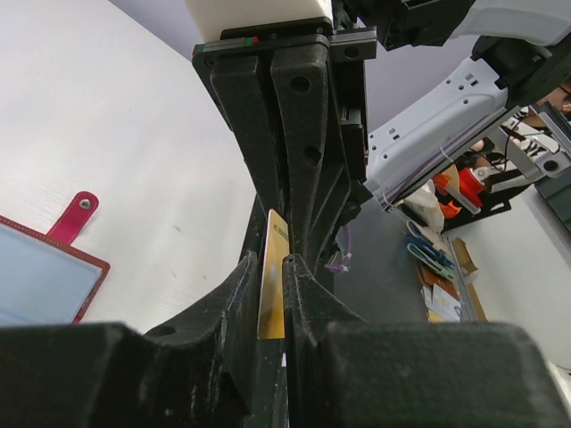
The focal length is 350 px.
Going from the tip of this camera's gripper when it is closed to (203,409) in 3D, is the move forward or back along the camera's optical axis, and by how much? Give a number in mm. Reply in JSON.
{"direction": "back", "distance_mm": 87}

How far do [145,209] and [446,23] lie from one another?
1.117 feet

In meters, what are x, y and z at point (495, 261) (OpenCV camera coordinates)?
(1.513, 0.316, 2.521)

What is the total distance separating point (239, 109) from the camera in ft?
0.499

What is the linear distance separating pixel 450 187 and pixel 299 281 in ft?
3.228

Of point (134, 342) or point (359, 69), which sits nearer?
point (134, 342)

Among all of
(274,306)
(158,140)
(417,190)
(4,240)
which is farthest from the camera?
(417,190)

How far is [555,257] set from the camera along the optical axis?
2.192 metres

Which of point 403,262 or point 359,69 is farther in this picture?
point 403,262

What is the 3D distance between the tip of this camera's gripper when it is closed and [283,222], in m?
0.025

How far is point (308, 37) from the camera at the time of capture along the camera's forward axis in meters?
0.137

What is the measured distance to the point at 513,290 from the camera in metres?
2.322

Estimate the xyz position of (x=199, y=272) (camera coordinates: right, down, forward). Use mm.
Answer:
(-101, 62, 398)

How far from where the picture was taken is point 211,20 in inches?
5.86

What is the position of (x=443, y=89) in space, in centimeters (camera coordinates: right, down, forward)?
(18.8, -15.5, 41.7)

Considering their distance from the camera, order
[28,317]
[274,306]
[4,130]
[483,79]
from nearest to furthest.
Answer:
[274,306] < [28,317] < [4,130] < [483,79]

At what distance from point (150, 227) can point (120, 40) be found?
1.202 feet

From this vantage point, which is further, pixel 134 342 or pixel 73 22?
pixel 73 22

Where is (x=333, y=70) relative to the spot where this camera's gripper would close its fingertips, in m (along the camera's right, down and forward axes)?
(0.028, -0.088, 0.013)

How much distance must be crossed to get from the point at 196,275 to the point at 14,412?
37.8 centimetres

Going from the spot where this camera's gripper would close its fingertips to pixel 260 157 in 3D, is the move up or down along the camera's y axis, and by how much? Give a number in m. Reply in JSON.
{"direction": "up", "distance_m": 0.048}

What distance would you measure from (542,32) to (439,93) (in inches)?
4.47

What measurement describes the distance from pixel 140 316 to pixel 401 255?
573 millimetres

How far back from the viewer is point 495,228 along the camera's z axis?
262.6 centimetres

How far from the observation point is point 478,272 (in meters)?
2.599

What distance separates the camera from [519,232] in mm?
2452

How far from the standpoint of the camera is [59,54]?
457mm
